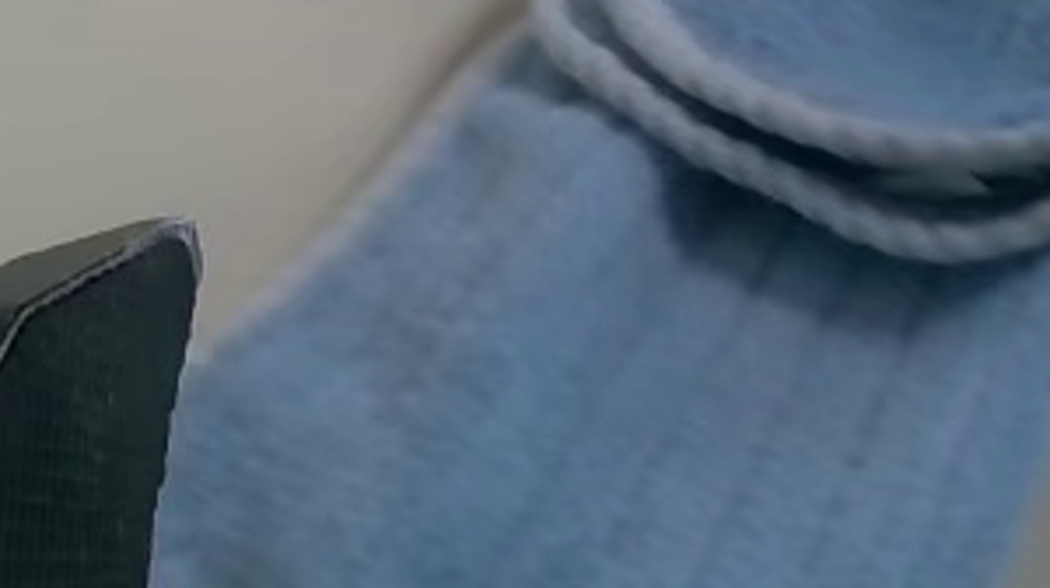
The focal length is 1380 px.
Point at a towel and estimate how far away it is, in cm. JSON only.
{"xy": [593, 509], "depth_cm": 17.4}
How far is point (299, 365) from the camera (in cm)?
18.5
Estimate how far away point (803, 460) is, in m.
0.18
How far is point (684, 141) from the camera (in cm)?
22.0
